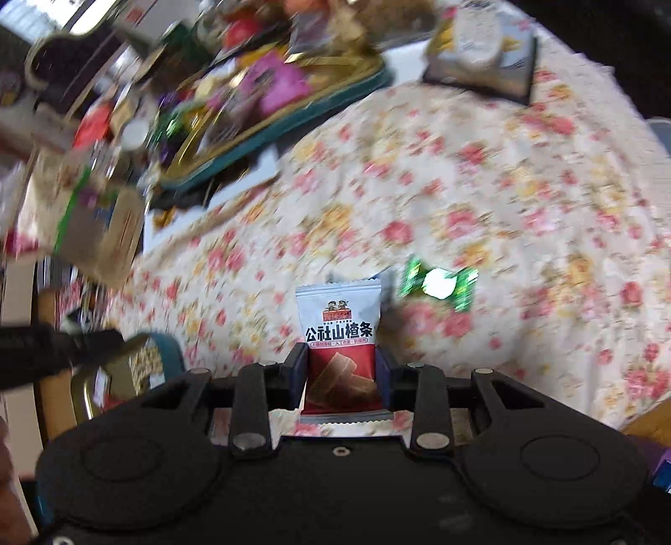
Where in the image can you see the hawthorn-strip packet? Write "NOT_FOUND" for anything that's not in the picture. (339, 331)
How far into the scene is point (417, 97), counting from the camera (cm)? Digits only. 28.3
